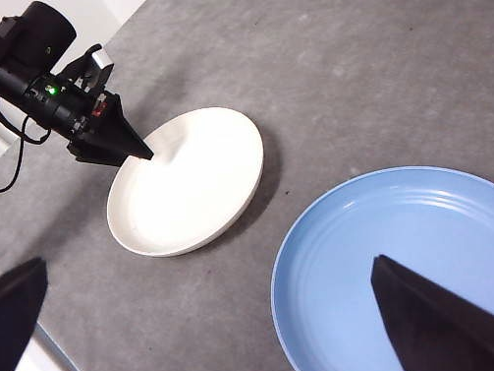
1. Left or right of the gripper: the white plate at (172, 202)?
left
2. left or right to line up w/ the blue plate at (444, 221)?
right
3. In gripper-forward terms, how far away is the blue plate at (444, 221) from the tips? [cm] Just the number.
20.0
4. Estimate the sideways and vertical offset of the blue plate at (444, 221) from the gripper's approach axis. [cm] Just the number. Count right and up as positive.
[18.1, -9.4]
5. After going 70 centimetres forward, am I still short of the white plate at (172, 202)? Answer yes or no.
No
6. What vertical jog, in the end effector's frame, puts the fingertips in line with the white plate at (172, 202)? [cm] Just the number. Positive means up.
-15.0
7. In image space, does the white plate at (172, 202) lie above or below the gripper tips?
Above
